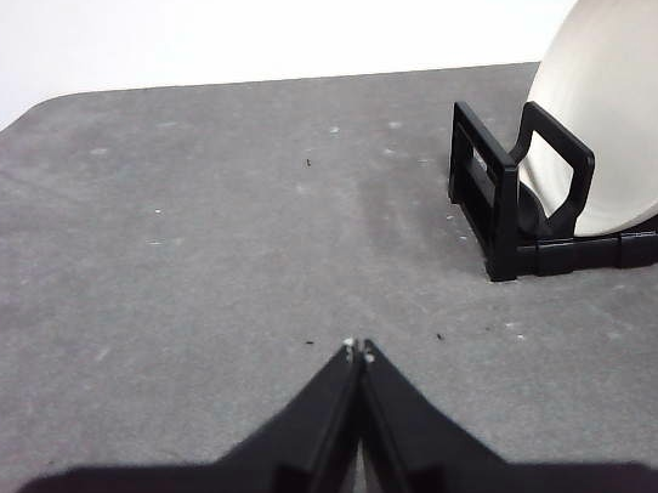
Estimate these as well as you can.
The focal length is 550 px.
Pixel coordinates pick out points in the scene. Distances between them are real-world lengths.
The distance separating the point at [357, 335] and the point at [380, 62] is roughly 52.6 cm.
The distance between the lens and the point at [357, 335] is 30.8 cm.
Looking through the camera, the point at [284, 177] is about 48.6 cm away.
